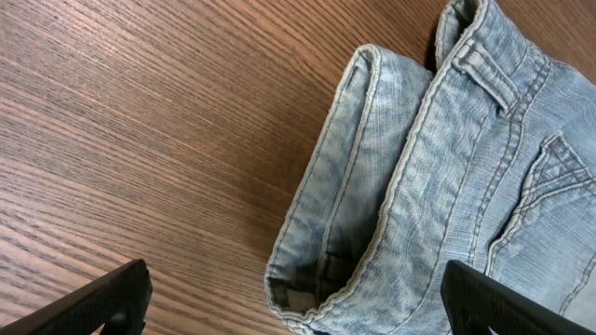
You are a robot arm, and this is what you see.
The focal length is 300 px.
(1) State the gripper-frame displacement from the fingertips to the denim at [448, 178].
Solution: Travel 7.1 cm to the right, 0.6 cm up and 5.3 cm forward.
